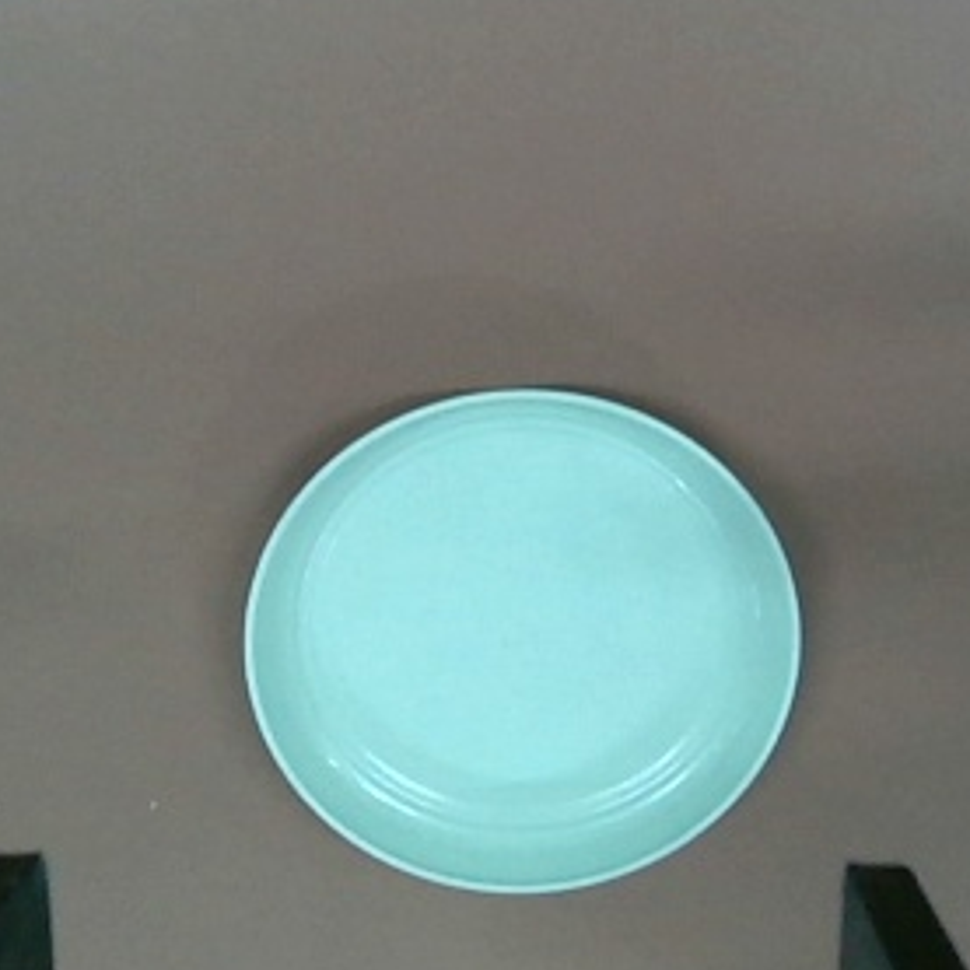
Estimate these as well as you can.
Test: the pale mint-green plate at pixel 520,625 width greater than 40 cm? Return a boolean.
False
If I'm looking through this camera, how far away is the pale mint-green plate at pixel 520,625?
About 50.2 cm.
